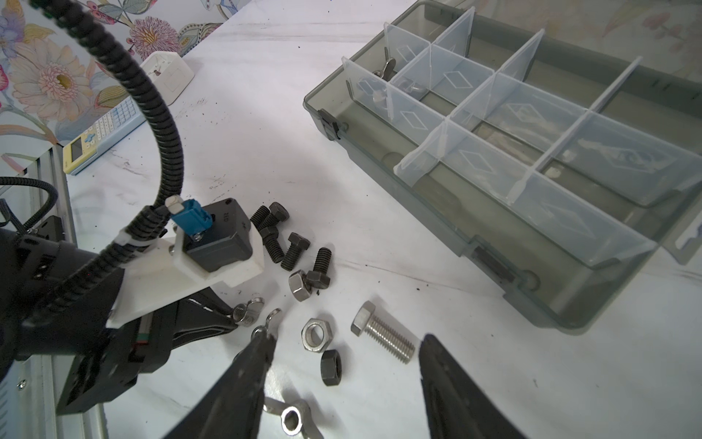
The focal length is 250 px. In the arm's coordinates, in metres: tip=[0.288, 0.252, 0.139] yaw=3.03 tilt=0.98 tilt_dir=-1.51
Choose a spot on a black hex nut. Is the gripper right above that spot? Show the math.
Black hex nut: pixel (330, 364)
Going straight down, the gripper lands at: (378, 347)
Offset right in the picture ≈ -0.036 m
Offset up in the picture ≈ -0.011 m
Picture right, in the arm's axes = (cos(yaw), sin(yaw)) = (cos(3.03), sin(3.03)) = (-0.994, 0.111)
Picture up, in the arm's axes = (-sin(yaw), cos(yaw)) = (-0.111, -0.994)
Move = offset right × picture right + offset up × picture up = -0.036 × (-0.994, 0.111) + (-0.011) × (-0.111, -0.994) = (0.037, 0.007) m
New position = tip + move = (0.288, 0.252) + (0.037, 0.007) = (0.325, 0.259) m
Length of the move = √(0.037² + 0.007²) = 0.038 m
Lined up (within 0.02 m)? 0.038 ≥ 0.02, so no
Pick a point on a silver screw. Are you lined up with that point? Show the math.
Silver screw: pixel (366, 323)
Going straight down, the gripper lands at: (378, 347)
Offset right in the picture ≈ -0.006 m
Offset up in the picture ≈ 0.014 m
Picture right, in the arm's axes = (cos(yaw), sin(yaw)) = (cos(3.03), sin(3.03)) = (-0.994, 0.111)
Picture up, in the arm's axes = (-sin(yaw), cos(yaw)) = (-0.111, -0.994)
Move = offset right × picture right + offset up × picture up = -0.006 × (-0.994, 0.111) + 0.014 × (-0.111, -0.994) = (0.004, -0.015) m
New position = tip + move = (0.288, 0.252) + (0.004, -0.015) = (0.292, 0.237) m
Length of the move = √(0.004² + (-0.015)²) = 0.016 m
Lined up (within 0.02 m)? 0.016 < 0.02, so yes
